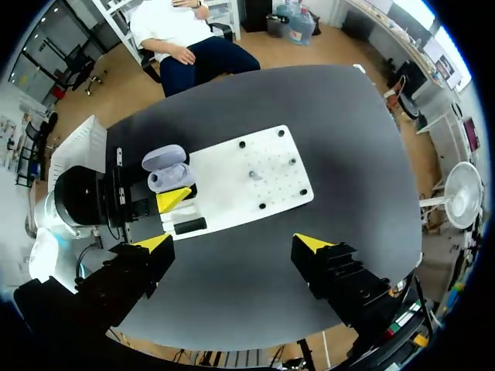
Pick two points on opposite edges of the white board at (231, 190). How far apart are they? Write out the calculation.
Real size ≈ 15.8 cm
Endpoints: (216, 144), (243, 223)
Size in the image = √((243 − 216)² + (223 − 144)²) = 83 px
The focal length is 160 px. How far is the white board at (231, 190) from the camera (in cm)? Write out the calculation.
Distance = focal length × real size / size in the image = 160 × 15.8 / 83 = 30.5 cm
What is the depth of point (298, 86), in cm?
33.6
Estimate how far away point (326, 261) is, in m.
0.06
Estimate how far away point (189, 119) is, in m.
0.34
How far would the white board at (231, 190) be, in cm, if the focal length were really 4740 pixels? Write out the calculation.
Distance = focal length × real size / size in the image = 4740 × 15.8 / 83 = 902.3 cm
